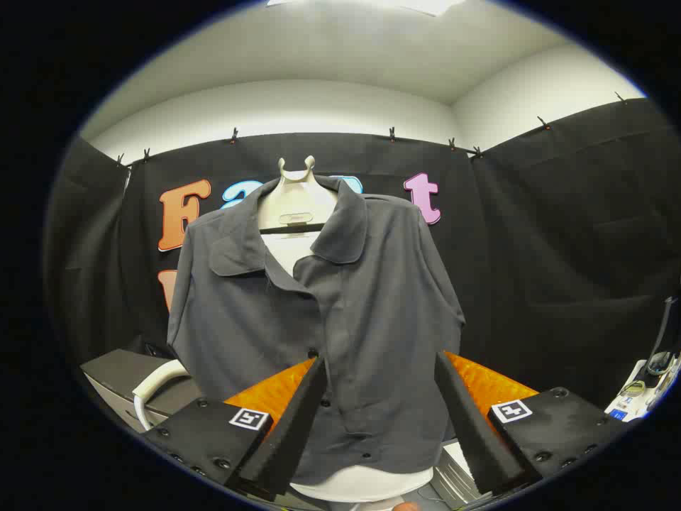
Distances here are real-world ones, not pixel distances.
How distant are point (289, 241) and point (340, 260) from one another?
80mm

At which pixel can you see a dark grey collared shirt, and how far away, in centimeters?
(315, 306), 29.3 centimeters

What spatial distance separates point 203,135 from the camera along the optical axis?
3.460 ft

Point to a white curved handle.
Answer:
[154,387]

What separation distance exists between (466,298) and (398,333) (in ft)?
3.135

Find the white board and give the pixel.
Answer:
[362,485]

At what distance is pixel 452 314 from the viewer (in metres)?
0.304

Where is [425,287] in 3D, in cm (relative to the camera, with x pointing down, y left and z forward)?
(5.5, -12.5, 32.6)

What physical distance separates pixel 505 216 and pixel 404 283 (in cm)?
105.4

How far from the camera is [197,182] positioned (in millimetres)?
920

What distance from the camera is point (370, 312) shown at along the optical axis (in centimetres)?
30.6

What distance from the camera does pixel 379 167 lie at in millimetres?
1077

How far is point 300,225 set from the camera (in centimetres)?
33.4

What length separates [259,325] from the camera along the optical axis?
0.933 feet

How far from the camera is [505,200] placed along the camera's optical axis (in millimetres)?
980

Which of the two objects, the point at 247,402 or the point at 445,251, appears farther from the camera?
the point at 445,251

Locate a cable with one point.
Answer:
(660,336)

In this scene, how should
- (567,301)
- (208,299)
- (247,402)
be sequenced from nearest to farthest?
1. (247,402)
2. (208,299)
3. (567,301)

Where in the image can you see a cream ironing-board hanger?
[295, 202]

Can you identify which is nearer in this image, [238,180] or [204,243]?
[204,243]

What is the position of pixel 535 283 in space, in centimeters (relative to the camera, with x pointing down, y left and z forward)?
(14.7, -92.3, 81.9)

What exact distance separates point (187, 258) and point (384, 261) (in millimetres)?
299
